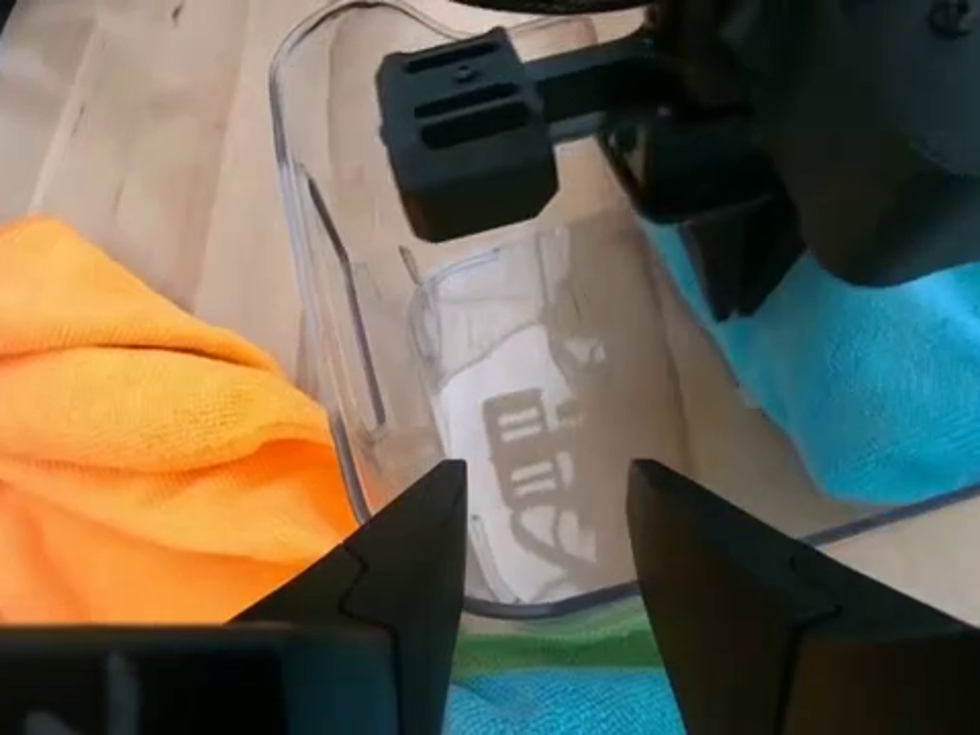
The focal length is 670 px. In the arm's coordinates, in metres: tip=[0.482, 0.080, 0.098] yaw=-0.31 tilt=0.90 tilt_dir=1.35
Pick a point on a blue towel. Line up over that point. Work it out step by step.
Blue towel: at (942, 380)
Spot straight below the gripper: (567, 609)
Gap right in the image ≈ 0.100 m
Gap up in the image ≈ 0.045 m
Image right, in the arm's axes = (cos(yaw), sin(yaw)) = (cos(-0.31), sin(-0.31)) = (0.952, -0.305)
Image up, in the arm's axes = (-sin(yaw), cos(yaw)) = (0.305, 0.952)
Move = gap right × image right + gap up × image up = 0.100 × (0.952, -0.305) + 0.045 × (0.305, 0.952) = (0.109, 0.012) m
Goal = tip + move = (0.482, 0.080) + (0.109, 0.012) = (0.591, 0.092) m
Distance to move = √(0.109² + 0.012²) = 0.110 m
Lined up already (within 0.02 m)? 0.110 ≥ 0.02, so no
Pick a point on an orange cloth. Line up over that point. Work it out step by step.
Orange cloth: at (117, 448)
Spot straight below the gripper: (567, 609)
Gap right in the image ≈ -0.137 m
Gap up in the image ≈ 0.045 m
Image right, in the arm's axes = (cos(yaw), sin(yaw)) = (cos(-0.31), sin(-0.31)) = (0.952, -0.305)
Image up, in the arm's axes = (-sin(yaw), cos(yaw)) = (0.305, 0.952)
Move = gap right × image right + gap up × image up = -0.137 × (0.952, -0.305) + 0.045 × (0.305, 0.952) = (-0.117, 0.085) m
Goal = tip + move = (0.482, 0.080) + (-0.117, 0.085) = (0.365, 0.165) m
Distance to move = √((-0.117)² + 0.085²) = 0.145 m
Lined up already (within 0.02 m)? 0.145 ≥ 0.02, so no
